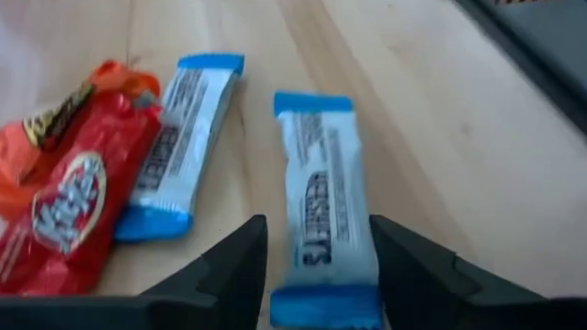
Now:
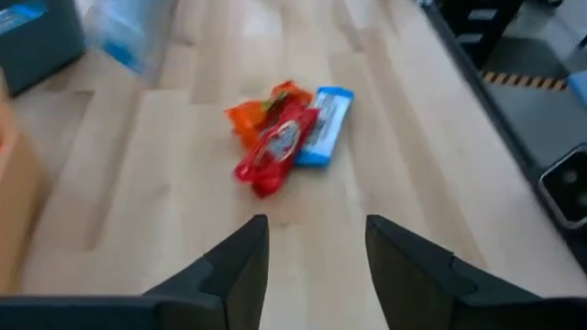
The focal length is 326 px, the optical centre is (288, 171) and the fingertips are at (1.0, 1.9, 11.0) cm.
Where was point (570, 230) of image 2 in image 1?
out of view
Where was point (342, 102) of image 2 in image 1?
[216, 81]
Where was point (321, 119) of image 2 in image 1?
[171, 126]
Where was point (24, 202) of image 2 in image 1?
out of view
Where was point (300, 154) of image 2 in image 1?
[126, 218]
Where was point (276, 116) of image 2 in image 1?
[68, 145]
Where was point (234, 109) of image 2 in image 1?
out of view
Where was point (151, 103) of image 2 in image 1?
out of view
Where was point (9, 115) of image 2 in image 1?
out of view
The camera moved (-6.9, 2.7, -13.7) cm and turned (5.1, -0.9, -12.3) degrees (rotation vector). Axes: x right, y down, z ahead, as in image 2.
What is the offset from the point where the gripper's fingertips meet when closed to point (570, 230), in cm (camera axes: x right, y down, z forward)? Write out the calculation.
Same point in image 1: out of view, so can't triangulate
Depth ≈ 22.1 cm
Right of the camera ≈ 19.3 cm
Down from the camera ≈ 4.0 cm
From the fingertips = (right, down, depth) - fingertips = (19.3, 4.0, 22.1) - (1.0, 1.9, 11.0) = (18.3, 2.1, 11.1) cm
Between the fingers? no
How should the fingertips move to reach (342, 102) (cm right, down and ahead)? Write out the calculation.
Same point in image 1: (216, 81)
Lens distortion: small
With the camera's turn undone = (216, 81) rotated by (-5.1, 0.9, 12.3) degrees = (240, 99)
Parallax in x = 240 - 342 = -102 px
Pixels from centre = 240 - 288 = -48 px
Depth = (focal length × move right - pixels from centre × move ahead) / parallax = (326 × (-6.9) - (-48) × (-13.7)) / (-102) = (-2249.4 - 657.6) / (-102) = -2907 / (-102) = 28.5 cm
Right of the camera = (x - centre x) × depth / focal length = (342 - 288) × 28.5 / 326 = 4.7 cm
Down from the camera = (y - centre y) × depth / focal length = (102 - 171) × 28.5 / 326 = -6.0 cm
From the fingertips = (right, down, depth) - fingertips = (4.7, -6.0, 28.5) - (1.0, 1.9, 11.0) = (3.7, -7.9, 17.5) cm
Between the fingers? no
